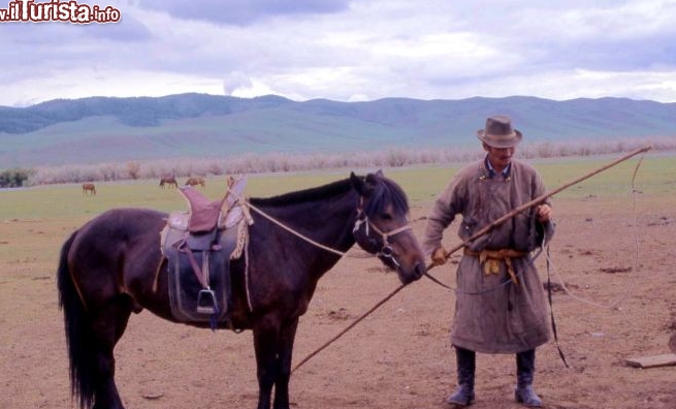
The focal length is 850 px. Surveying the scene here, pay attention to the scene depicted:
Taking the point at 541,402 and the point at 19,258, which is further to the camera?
the point at 19,258

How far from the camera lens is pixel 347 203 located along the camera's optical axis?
5696 mm

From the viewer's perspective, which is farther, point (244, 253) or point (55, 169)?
point (55, 169)

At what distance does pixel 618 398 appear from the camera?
631cm

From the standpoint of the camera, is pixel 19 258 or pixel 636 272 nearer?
pixel 636 272

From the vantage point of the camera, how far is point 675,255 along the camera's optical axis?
12747 millimetres

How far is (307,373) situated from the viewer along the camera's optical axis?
7.48 m

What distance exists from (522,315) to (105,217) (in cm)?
310

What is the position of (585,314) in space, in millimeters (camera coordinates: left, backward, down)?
(-2655, -9148, 1178)

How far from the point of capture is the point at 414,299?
10616 millimetres

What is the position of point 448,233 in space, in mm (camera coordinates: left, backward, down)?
(-2230, -17247, 594)

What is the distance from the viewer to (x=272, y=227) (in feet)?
19.1

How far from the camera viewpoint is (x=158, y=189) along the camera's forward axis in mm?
42221

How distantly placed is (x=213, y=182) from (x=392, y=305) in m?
39.7

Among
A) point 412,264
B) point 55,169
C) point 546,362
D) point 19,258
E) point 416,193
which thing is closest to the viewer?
point 412,264

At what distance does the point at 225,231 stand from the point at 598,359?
11.8 feet

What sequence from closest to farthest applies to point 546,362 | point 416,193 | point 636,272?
point 546,362 < point 636,272 < point 416,193

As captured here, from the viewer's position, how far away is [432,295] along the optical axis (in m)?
10.8

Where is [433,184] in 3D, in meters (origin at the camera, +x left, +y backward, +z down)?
(-4.06, -36.17, -0.85)

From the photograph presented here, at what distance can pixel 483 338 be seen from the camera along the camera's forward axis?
613 cm

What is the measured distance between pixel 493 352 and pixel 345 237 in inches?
55.8

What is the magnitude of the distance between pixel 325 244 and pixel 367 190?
1.63ft

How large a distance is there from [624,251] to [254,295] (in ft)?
31.6
